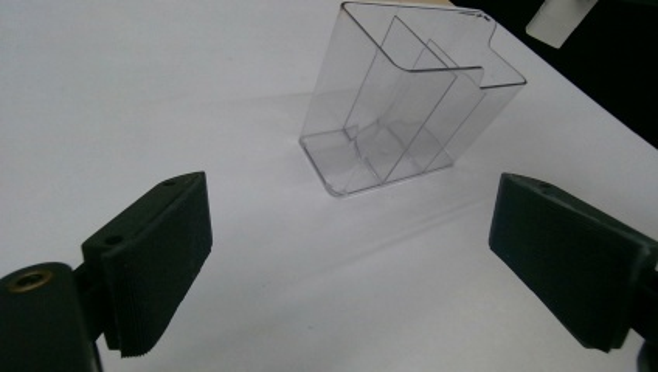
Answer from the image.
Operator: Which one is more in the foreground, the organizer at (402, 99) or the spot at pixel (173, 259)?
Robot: The spot at pixel (173, 259), by the look of it.
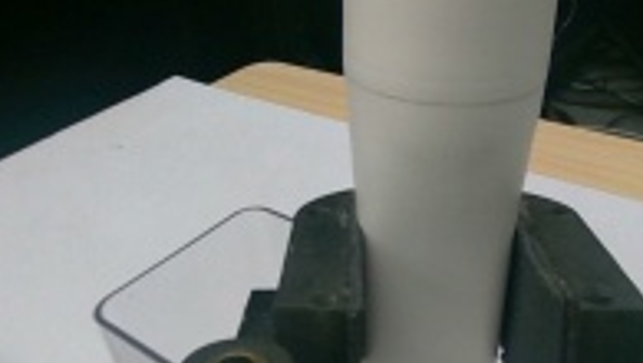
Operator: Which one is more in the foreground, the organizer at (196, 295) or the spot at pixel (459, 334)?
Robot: The spot at pixel (459, 334), by the look of it.
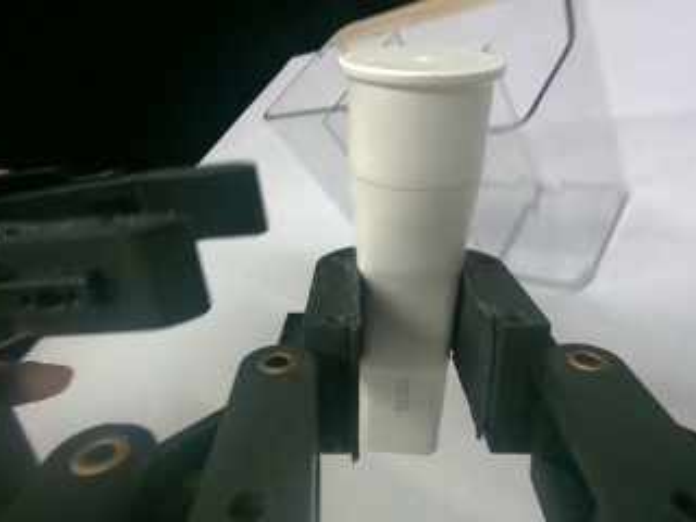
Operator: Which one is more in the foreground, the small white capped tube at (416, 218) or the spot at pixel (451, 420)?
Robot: The small white capped tube at (416, 218), by the look of it.
